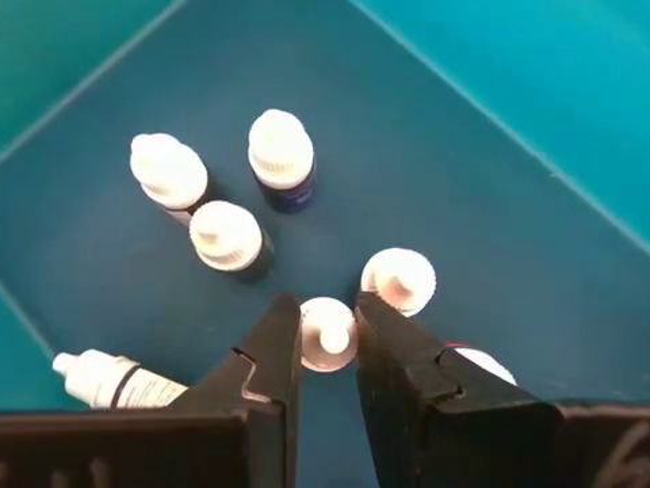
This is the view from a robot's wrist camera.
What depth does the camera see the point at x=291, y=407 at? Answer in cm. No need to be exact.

I'd say 7 centimetres.

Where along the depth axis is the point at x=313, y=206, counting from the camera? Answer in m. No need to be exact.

That's 0.15 metres.

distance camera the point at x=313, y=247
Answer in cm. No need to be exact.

15 centimetres from the camera.

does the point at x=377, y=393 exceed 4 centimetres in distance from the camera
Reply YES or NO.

YES.

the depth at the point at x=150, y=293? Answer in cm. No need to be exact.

Maybe 15 centimetres.

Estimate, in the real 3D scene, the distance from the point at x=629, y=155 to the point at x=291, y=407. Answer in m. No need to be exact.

Approximately 0.13 metres.

